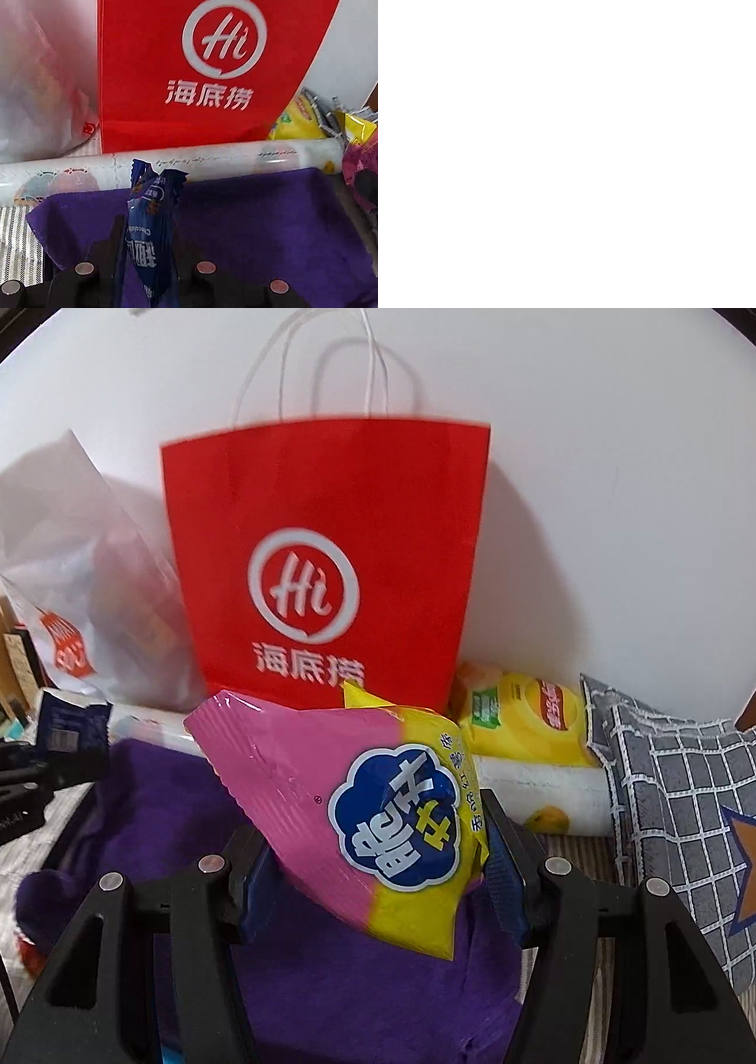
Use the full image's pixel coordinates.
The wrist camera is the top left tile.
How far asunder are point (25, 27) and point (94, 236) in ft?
0.651

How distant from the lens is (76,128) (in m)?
0.251

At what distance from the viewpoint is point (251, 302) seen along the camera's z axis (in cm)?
6.4

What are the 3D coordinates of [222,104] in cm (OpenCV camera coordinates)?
(3.7, -5.3, 25.7)

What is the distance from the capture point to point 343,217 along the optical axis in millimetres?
258

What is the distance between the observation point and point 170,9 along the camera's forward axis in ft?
0.556

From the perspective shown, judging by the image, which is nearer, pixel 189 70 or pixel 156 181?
pixel 156 181

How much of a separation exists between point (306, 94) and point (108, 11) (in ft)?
1.296

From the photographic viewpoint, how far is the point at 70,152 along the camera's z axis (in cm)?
25.5

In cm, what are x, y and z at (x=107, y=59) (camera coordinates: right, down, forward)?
(-6.7, -8.2, 18.8)

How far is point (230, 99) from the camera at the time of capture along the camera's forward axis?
254 millimetres

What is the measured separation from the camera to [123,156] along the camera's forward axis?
218 mm

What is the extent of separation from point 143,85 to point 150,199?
15.0 cm

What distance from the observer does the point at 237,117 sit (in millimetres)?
276

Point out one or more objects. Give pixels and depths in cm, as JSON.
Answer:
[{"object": "patterned roll", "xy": [225, 154], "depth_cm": 25.3}, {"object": "thin blue packet", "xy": [153, 242], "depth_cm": 8.9}, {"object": "red paper bag", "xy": [206, 24], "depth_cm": 18.7}, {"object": "purple cloth", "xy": [265, 233], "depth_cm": 24.1}]

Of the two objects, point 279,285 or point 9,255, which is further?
point 9,255

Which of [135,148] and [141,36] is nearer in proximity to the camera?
[141,36]
